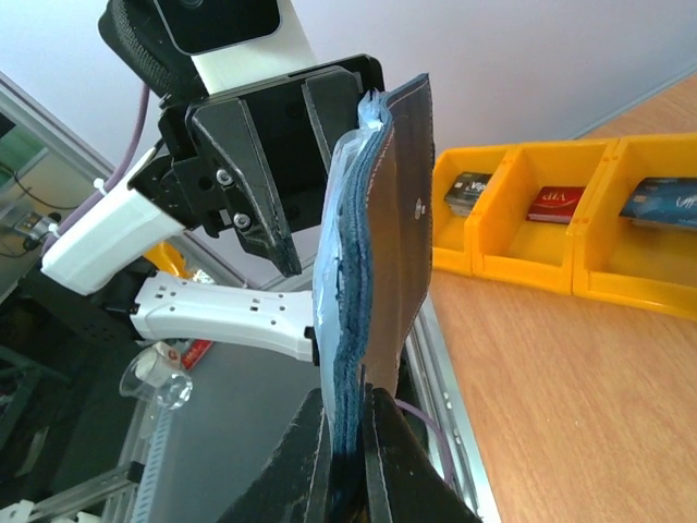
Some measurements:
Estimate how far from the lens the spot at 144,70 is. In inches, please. It's about 9.4 in away.
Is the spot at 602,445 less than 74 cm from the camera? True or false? true
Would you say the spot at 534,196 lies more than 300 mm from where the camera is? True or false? true
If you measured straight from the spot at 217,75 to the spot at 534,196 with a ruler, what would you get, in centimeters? Best guess: 49.3 cm.
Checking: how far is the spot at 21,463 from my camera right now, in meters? About 2.920 m.
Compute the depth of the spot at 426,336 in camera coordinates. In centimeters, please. It's roughly 54.7 cm from the lens.
